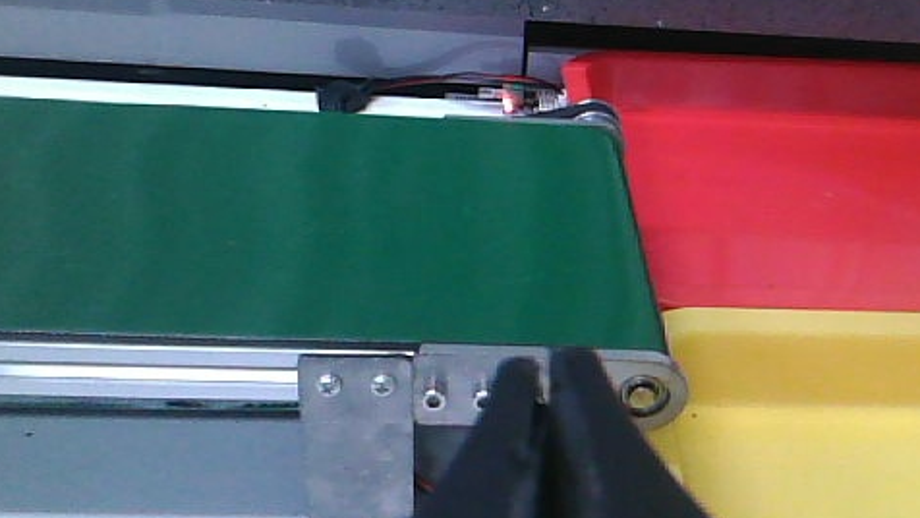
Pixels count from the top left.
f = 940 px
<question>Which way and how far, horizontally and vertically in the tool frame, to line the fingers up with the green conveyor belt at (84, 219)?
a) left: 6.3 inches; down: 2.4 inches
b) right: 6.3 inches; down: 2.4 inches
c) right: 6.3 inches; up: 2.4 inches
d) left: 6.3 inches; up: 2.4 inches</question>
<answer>a</answer>
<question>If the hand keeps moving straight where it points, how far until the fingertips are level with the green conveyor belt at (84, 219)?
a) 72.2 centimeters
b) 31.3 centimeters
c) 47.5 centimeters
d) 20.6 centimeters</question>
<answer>d</answer>
